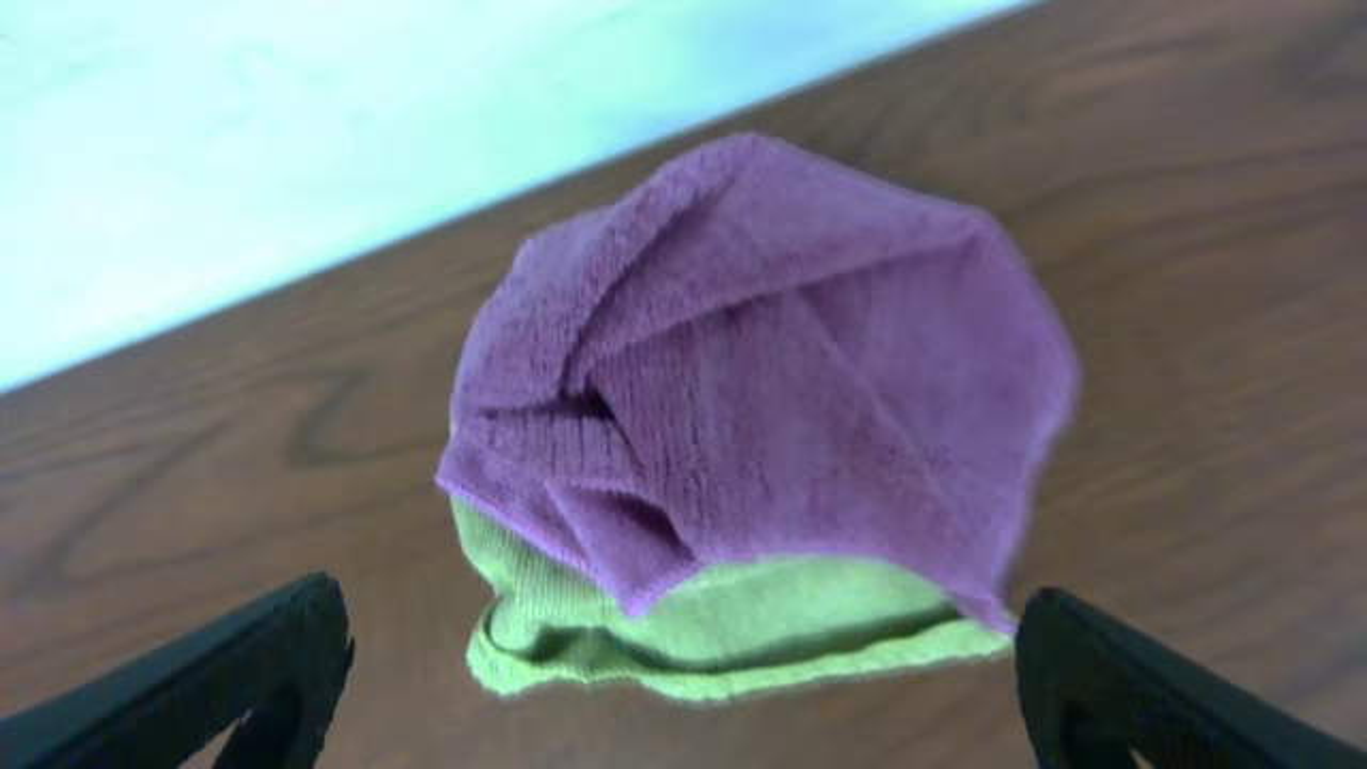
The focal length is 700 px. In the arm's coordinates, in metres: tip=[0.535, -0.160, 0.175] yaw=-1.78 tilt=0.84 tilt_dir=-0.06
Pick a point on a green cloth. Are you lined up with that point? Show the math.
Green cloth: at (791, 620)
Where the gripper would land if lowered straight down: (750, 658)
Gap right in the picture ≈ 0.013 m
Gap up in the picture ≈ 0.011 m
Picture right, in the arm's axes = (cos(yaw), sin(yaw)) = (cos(-1.78), sin(-1.78)) = (-0.208, -0.978)
Picture up, in the arm's axes = (-sin(yaw), cos(yaw)) = (0.978, -0.208)
Move = gap right × picture right + gap up × picture up = 0.013 × (-0.208, -0.978) + 0.011 × (0.978, -0.208) = (0.008, -0.015) m
New position = tip + move = (0.535, -0.160) + (0.008, -0.015) = (0.543, -0.175) m
Distance to move = √(0.008² + (-0.015)²) = 0.017 m
Lined up (within 0.02 m)? 0.017 < 0.02, so yes
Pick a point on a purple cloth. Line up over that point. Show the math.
Purple cloth: at (765, 377)
Where the gripper would land if lowered straight down: (750, 658)
Gap right in the picture ≈ 0.011 m
Gap up in the picture ≈ 0.075 m
Picture right, in the arm's axes = (cos(yaw), sin(yaw)) = (cos(-1.78), sin(-1.78)) = (-0.208, -0.978)
Picture up, in the arm's axes = (-sin(yaw), cos(yaw)) = (0.978, -0.208)
Move = gap right × picture right + gap up × picture up = 0.011 × (-0.208, -0.978) + 0.075 × (0.978, -0.208) = (0.071, -0.026) m
New position = tip + move = (0.535, -0.160) + (0.071, -0.026) = (0.606, -0.186) m
Distance to move = √(0.071² + (-0.026)²) = 0.076 m
Lined up before moving (within 0.02 m)? 0.076 ≥ 0.02, so no
